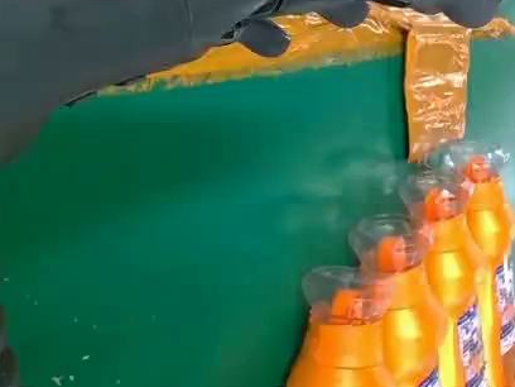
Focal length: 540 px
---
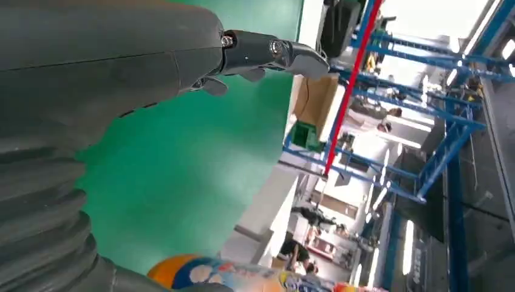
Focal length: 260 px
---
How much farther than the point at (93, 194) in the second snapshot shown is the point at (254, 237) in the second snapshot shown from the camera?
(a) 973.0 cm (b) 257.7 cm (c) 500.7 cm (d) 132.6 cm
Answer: d
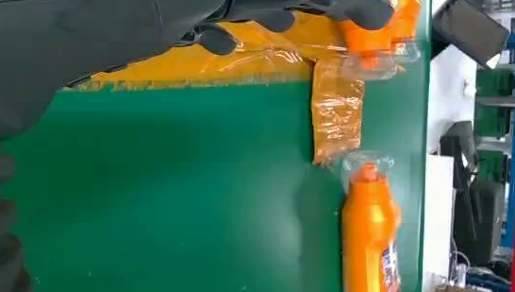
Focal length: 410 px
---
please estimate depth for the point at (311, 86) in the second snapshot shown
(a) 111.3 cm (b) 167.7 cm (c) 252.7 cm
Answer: a
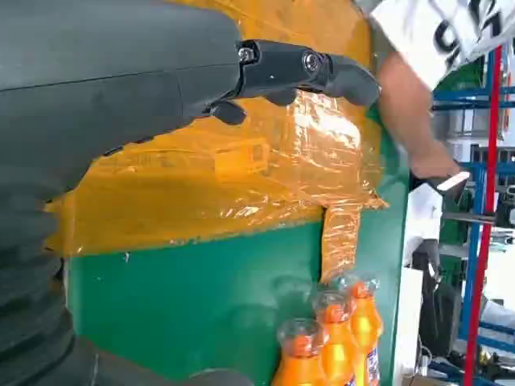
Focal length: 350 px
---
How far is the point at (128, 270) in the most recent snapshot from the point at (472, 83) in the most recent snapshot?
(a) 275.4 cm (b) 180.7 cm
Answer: a
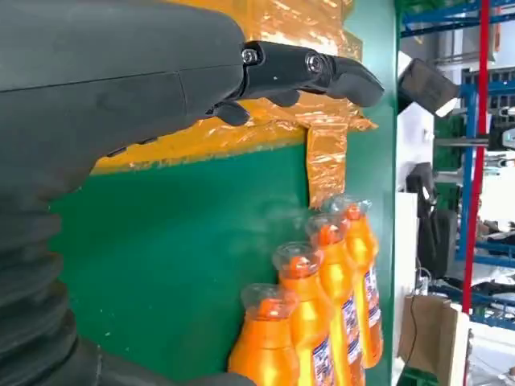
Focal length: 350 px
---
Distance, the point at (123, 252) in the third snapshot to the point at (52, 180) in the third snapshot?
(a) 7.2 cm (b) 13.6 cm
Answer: a
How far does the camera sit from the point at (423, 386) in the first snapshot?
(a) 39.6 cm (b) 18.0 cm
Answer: a
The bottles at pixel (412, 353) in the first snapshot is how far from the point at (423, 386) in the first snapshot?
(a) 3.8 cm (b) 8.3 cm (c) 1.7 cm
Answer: a
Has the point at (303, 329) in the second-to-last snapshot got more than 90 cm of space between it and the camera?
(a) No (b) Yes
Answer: a
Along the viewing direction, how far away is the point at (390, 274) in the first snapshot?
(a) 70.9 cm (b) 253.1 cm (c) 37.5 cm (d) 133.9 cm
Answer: c
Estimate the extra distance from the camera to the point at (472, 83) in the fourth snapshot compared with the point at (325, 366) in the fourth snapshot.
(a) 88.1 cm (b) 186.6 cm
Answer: b
